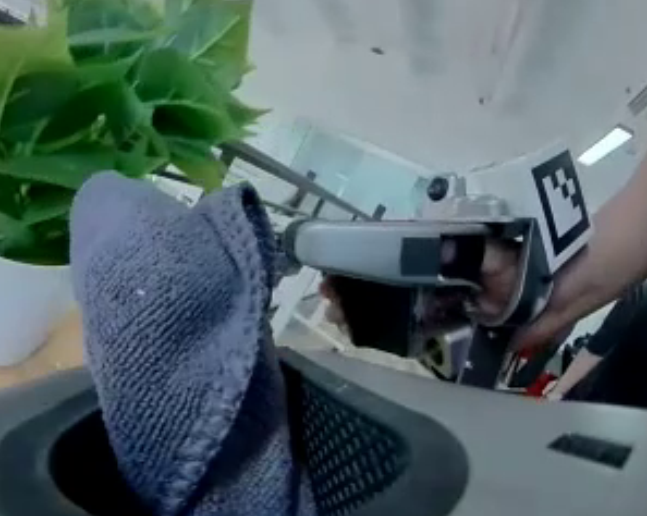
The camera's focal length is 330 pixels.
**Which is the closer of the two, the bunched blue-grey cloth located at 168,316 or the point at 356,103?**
bunched blue-grey cloth located at 168,316

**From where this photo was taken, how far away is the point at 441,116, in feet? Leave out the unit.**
16

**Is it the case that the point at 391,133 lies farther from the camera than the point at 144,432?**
Yep.

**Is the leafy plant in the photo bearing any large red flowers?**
No, only green leaves.

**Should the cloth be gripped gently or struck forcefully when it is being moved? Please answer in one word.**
Gently

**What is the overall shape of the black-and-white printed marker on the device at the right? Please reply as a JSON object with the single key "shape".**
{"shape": "square"}

